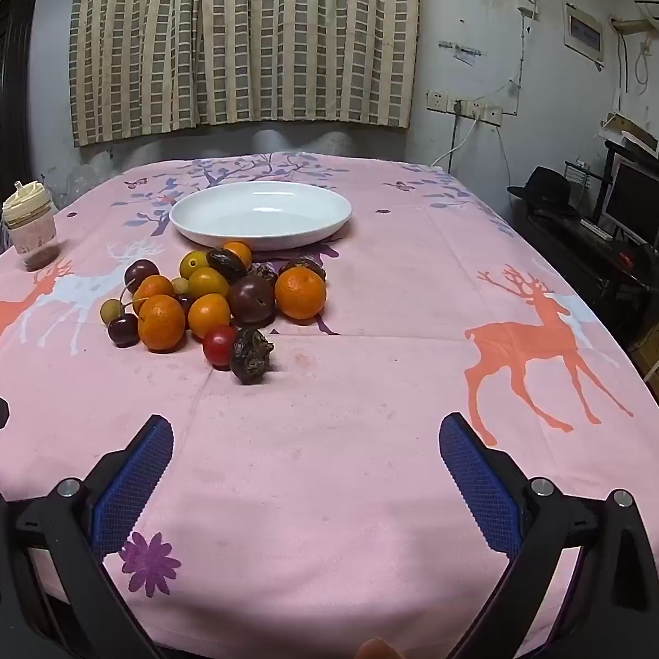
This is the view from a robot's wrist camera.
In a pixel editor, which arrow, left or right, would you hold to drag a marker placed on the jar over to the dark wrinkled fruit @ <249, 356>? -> Right
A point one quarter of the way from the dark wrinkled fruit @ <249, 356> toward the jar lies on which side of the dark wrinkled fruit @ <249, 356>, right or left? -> Left
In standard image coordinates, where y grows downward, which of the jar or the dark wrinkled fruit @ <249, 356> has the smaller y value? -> The jar
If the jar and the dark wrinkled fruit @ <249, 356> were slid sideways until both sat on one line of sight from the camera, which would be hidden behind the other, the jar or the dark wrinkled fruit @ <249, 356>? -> The jar
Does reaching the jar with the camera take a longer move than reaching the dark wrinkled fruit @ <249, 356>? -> Yes
